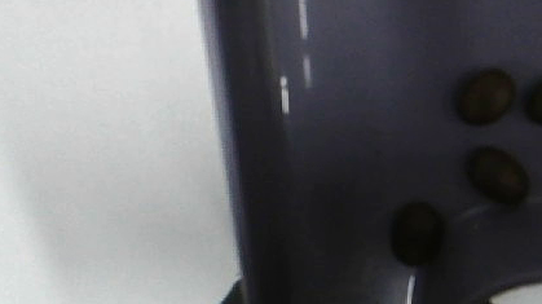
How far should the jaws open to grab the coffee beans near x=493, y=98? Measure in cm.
The width of the coffee beans near x=493, y=98 is 1.1 centimetres.

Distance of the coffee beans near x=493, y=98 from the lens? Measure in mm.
From where the picture was taken, the coffee beans near x=493, y=98 is about 111 millimetres away.

